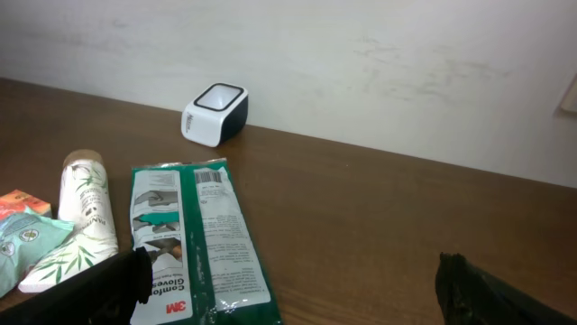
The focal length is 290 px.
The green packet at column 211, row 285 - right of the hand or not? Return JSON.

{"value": false}

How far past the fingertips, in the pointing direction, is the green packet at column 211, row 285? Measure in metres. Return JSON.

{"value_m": 0.125}

